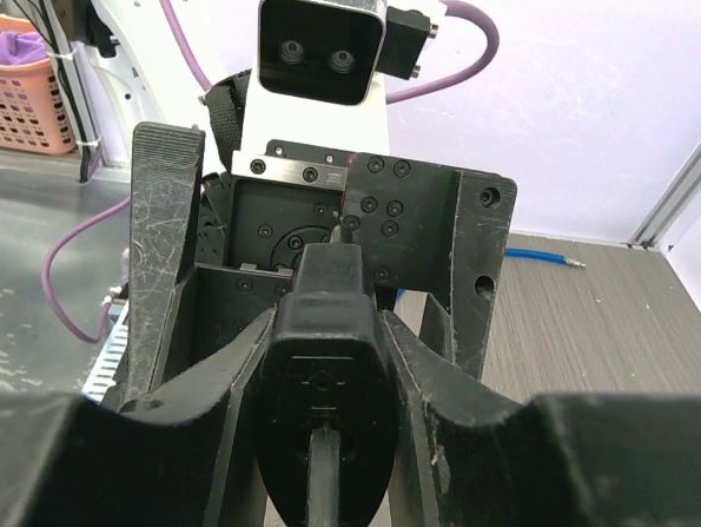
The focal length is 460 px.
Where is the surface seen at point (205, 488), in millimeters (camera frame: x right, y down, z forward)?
(-20, 32, 64)

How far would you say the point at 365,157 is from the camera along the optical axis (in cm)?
16.5

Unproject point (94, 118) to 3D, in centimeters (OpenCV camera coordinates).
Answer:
(-42.2, -23.9, 74.4)

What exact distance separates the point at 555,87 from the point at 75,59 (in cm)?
71.0

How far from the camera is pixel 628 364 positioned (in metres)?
0.616

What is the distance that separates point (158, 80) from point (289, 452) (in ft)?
0.948

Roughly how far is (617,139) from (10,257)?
0.933m

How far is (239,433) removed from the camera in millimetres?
84

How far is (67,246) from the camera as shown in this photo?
2.150ft

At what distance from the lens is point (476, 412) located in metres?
0.070

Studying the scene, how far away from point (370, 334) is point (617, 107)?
77.9 cm

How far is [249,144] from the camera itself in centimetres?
17.7

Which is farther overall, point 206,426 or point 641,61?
point 641,61

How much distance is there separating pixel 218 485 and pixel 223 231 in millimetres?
122

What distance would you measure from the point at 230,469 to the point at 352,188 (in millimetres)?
111

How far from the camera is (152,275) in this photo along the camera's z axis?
0.140 meters

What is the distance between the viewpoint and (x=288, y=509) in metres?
0.099

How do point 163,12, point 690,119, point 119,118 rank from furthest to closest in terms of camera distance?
point 690,119 → point 119,118 → point 163,12

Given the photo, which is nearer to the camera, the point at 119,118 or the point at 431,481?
the point at 431,481

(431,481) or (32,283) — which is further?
(32,283)

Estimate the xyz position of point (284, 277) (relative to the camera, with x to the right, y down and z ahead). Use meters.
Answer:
(-0.025, 0.005, 0.172)

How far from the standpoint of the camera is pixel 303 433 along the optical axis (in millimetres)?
92

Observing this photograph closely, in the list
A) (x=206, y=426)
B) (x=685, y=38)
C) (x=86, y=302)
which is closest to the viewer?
(x=206, y=426)
